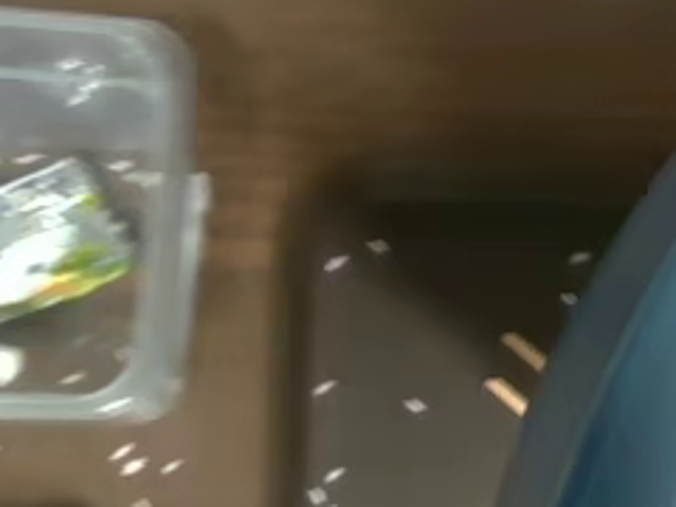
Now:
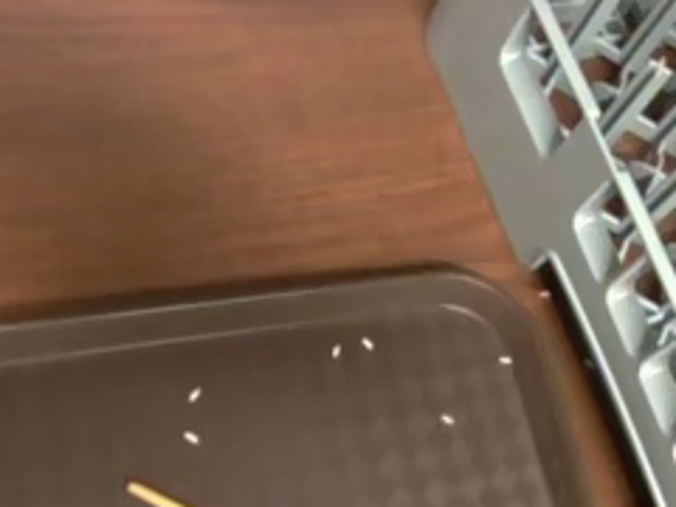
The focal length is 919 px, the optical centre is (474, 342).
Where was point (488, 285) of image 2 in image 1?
out of view
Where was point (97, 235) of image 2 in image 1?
[506, 80]
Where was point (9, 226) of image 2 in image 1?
[427, 60]
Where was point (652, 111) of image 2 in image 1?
out of view
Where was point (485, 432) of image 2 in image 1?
out of view
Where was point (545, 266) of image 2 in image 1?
out of view
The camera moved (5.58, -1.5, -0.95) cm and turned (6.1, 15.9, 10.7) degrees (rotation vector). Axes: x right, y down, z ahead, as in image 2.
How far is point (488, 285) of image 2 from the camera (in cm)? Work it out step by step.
Same point in image 1: out of view, so can't triangulate
Depth ≈ 47.6 cm
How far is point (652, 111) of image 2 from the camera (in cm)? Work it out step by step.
Same point in image 1: out of view, so can't triangulate
Depth ≈ 55.5 cm
